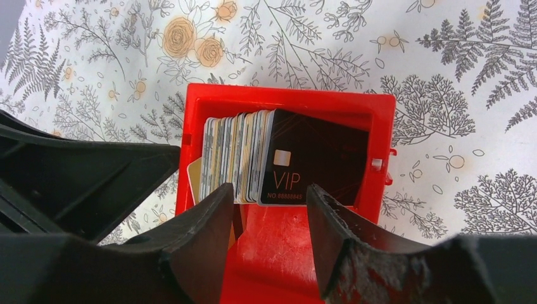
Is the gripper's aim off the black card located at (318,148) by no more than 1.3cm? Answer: no
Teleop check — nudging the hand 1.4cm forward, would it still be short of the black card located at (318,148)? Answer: yes
